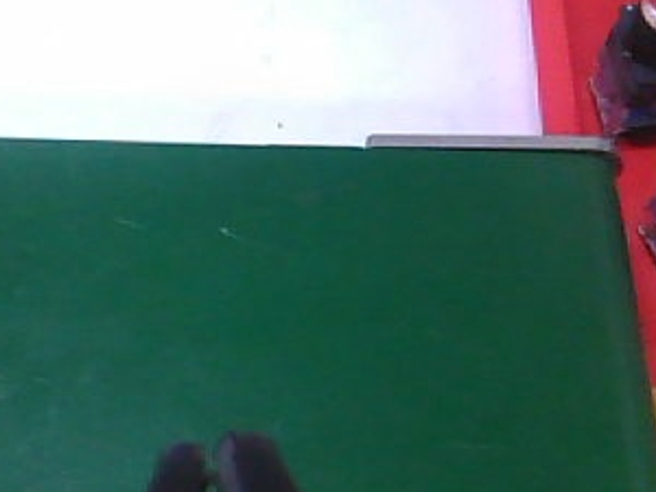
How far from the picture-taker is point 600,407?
0.999ft

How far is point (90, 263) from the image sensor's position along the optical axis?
0.314 metres

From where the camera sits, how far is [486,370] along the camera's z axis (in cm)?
30.7

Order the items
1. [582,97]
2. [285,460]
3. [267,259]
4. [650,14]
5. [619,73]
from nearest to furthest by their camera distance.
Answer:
[285,460]
[267,259]
[650,14]
[619,73]
[582,97]

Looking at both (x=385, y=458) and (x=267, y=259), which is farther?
(x=267, y=259)

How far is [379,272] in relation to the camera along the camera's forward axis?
0.320m

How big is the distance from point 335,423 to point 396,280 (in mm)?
48

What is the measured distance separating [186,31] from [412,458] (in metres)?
0.229

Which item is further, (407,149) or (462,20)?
(462,20)

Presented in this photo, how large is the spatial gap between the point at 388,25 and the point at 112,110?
0.399ft

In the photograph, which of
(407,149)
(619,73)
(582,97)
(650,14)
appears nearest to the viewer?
(407,149)

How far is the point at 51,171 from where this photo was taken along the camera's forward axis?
0.328m

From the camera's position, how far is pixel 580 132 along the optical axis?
1.299 ft

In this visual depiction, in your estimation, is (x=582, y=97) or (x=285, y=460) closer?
(x=285, y=460)

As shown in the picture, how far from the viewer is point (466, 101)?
0.439m

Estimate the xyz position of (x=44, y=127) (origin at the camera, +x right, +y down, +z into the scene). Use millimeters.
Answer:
(-113, -47, 420)

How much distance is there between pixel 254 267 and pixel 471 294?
2.48 inches

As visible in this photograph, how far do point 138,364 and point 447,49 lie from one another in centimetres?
21.6

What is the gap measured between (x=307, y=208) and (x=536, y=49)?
0.135 metres

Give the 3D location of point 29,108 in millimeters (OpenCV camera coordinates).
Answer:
(-120, -56, 425)

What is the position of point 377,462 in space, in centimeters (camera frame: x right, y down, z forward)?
(1.3, 5.8, 29.2)

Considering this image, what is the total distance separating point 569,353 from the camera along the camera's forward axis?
31.2 cm

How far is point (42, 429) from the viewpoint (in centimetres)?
28.8
